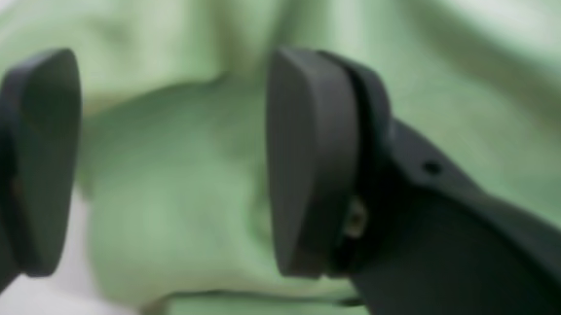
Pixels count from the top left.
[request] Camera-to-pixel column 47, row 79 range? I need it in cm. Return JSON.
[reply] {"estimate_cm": 9.4}
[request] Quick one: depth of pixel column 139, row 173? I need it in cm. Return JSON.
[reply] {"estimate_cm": 17.4}
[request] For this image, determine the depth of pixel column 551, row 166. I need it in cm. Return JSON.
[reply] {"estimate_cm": 16.9}
